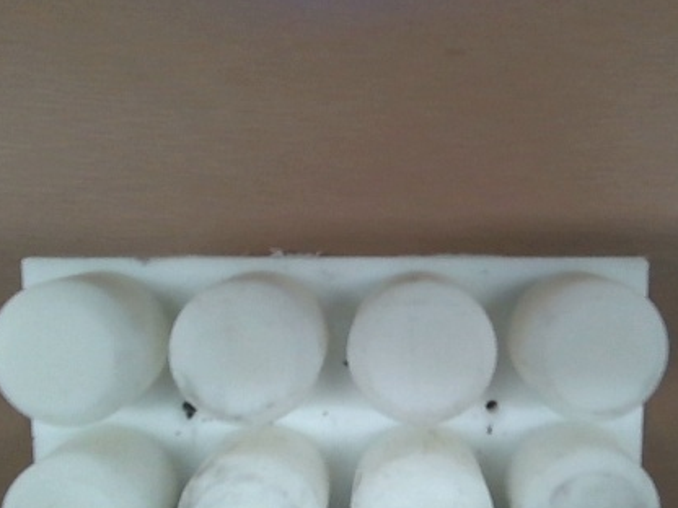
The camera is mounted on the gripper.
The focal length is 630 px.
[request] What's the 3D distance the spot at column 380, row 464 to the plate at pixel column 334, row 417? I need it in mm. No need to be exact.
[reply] About 14mm.
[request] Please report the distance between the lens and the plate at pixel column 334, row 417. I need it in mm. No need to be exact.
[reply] About 109mm.
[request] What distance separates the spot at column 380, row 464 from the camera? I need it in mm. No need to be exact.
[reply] About 98mm.
